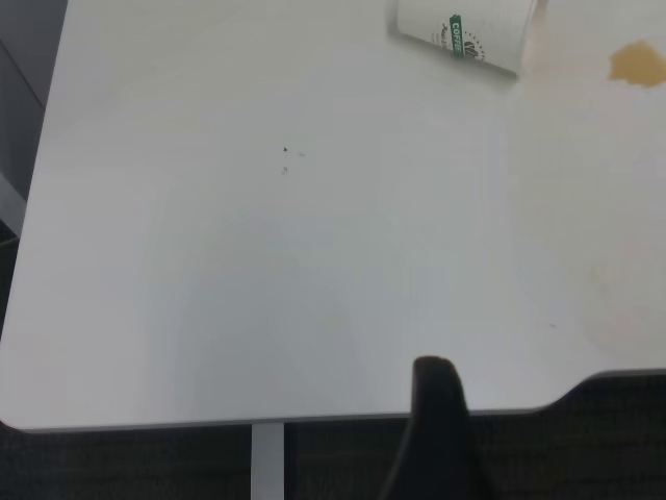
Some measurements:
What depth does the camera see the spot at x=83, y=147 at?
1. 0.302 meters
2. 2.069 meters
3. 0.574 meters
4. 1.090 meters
3
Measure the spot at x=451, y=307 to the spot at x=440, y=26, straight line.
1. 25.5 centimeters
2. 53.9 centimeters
1
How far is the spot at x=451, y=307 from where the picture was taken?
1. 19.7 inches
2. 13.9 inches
1
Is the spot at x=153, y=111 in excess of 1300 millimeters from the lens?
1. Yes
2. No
2
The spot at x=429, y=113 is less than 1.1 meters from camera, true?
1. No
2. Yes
2
